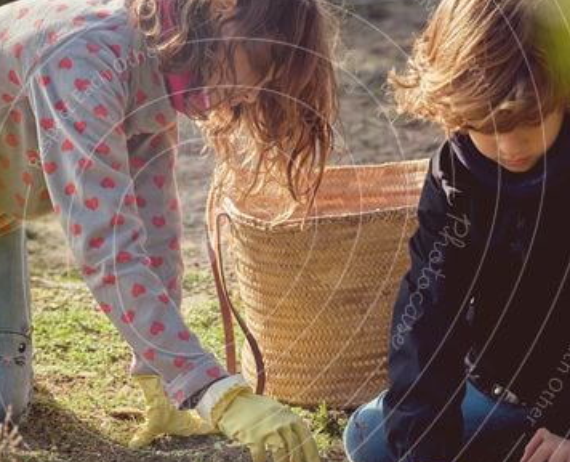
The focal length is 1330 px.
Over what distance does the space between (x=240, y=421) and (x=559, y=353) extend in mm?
678

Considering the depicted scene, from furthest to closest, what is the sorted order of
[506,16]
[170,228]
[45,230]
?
1. [45,230]
2. [170,228]
3. [506,16]

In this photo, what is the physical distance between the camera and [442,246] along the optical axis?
259 cm

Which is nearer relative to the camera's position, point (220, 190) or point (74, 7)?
point (74, 7)

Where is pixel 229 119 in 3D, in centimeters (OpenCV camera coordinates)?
(-11, -22, 269)

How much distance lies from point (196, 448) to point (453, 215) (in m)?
0.85

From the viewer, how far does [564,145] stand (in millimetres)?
2444

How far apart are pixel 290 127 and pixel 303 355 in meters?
0.69

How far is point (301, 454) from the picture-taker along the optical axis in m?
2.61

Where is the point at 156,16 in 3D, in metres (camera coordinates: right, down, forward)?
(-0.25, -0.41, 2.56)

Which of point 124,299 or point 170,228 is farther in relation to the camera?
point 170,228

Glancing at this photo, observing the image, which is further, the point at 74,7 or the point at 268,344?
the point at 268,344

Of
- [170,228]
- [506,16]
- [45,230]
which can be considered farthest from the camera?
[45,230]

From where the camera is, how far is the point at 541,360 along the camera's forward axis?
2.68 metres

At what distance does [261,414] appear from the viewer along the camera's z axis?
2.39 meters

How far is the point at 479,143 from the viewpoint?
2.51 metres

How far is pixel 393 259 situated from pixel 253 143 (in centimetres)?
44

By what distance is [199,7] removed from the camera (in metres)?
2.49

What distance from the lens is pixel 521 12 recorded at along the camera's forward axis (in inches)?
92.1

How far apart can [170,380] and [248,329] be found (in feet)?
2.65

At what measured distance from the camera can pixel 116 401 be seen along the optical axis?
10.9 feet

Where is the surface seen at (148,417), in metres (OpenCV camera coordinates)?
(-0.31, 0.43, 3.03)

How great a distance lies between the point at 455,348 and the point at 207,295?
1.46 metres
